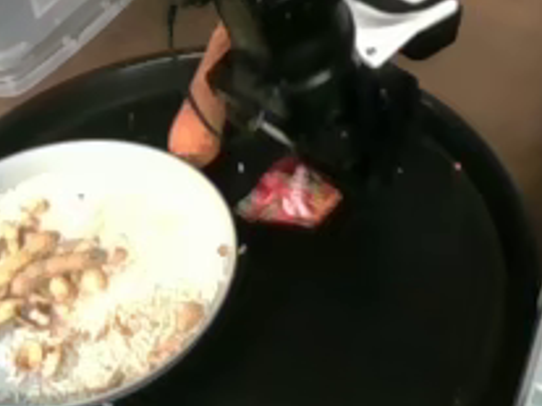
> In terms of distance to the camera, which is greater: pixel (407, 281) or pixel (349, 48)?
pixel (407, 281)
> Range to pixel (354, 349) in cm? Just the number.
46.4
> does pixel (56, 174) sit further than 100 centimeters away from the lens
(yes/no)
No
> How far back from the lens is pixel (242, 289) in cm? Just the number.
49.8
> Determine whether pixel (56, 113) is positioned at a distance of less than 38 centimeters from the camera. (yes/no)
No
